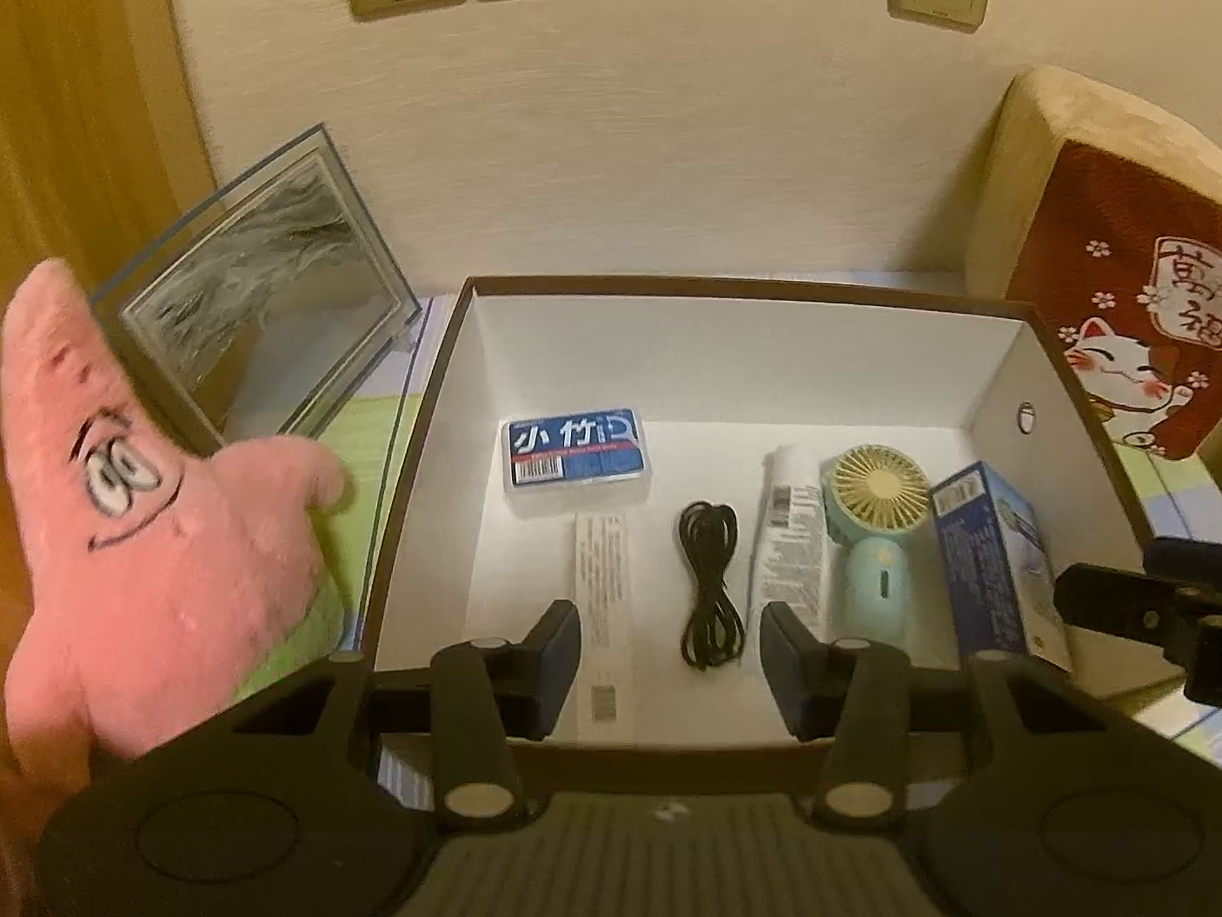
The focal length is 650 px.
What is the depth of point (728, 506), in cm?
38.5
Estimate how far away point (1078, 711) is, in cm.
6.9
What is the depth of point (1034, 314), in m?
0.345
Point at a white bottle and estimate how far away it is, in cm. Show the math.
Location: (791, 543)
Edge pixels: (753, 557), (827, 562)
Apparent size = sqrt((827 - 753)^2 + (562 - 557)^2) = 74 px
Real size: about 4.2 cm
Distance = focal length * real size / apparent size = 650 * 4.2 / 74 = 36.9 cm
